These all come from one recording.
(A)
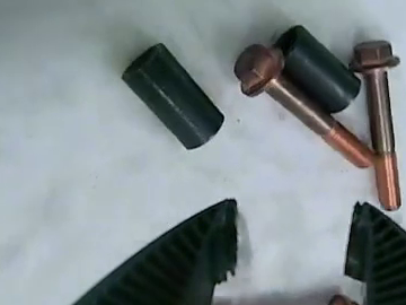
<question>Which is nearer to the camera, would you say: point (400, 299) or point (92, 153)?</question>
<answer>Point (400, 299).</answer>
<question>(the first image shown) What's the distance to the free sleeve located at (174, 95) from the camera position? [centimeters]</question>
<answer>16.9 cm.</answer>
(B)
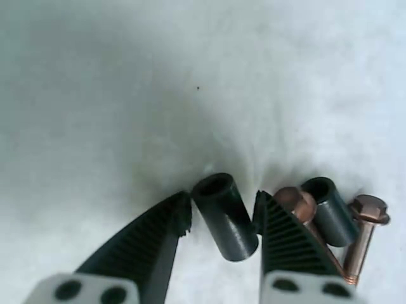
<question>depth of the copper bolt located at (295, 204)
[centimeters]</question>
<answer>14.0 cm.</answer>
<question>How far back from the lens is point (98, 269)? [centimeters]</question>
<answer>8.3 cm.</answer>
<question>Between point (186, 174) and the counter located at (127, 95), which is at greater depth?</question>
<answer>Point (186, 174).</answer>
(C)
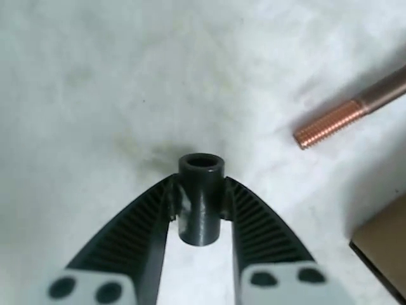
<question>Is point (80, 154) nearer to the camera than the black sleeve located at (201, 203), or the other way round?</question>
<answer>The black sleeve located at (201, 203).</answer>
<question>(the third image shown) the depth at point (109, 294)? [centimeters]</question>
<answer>7.5 cm.</answer>
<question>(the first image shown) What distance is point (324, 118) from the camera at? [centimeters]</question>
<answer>19.6 cm.</answer>
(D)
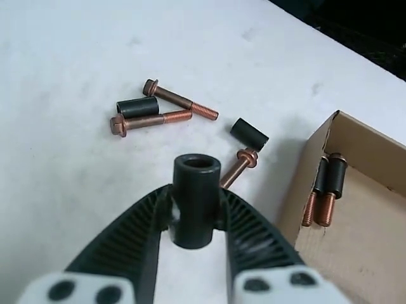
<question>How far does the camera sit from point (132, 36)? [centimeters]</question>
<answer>32.7 cm.</answer>
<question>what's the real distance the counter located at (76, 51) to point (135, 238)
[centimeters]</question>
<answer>26.0 cm.</answer>
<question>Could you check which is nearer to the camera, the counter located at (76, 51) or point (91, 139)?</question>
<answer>Point (91, 139).</answer>
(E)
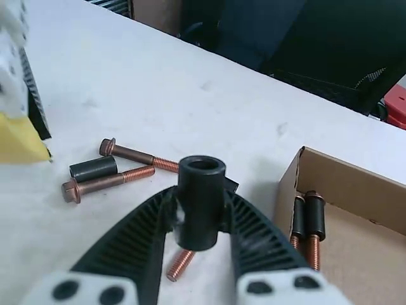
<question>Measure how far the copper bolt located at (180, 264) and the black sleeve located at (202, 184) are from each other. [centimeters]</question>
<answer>10.8 cm.</answer>
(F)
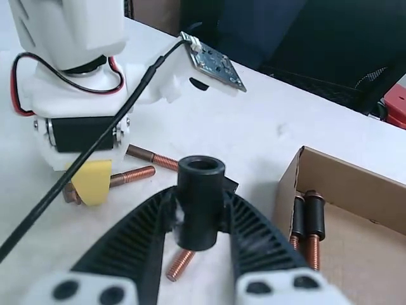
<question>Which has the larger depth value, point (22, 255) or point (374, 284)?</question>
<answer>Point (374, 284).</answer>
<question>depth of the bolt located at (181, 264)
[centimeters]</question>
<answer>20.2 cm.</answer>
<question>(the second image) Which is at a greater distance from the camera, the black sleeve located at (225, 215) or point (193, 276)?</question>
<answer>Point (193, 276).</answer>
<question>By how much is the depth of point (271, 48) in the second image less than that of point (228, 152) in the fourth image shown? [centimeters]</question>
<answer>15.2 cm.</answer>
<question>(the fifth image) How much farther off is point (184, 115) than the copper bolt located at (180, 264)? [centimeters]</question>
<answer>12.1 cm.</answer>
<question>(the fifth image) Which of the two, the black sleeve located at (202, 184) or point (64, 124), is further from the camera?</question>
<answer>Point (64, 124).</answer>
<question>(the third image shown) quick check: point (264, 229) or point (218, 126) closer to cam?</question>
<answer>Point (264, 229).</answer>
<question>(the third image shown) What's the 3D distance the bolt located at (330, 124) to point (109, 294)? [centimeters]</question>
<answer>11.5 cm.</answer>
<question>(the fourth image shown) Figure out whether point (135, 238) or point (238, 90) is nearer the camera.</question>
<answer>Point (135, 238).</answer>
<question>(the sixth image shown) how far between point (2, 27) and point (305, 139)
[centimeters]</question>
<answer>41.7 cm.</answer>
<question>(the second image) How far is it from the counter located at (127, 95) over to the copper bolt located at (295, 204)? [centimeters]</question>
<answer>9.3 cm.</answer>
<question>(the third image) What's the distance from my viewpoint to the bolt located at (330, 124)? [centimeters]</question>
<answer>13.6 cm.</answer>
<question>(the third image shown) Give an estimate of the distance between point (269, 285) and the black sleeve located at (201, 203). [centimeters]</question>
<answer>5.3 cm.</answer>
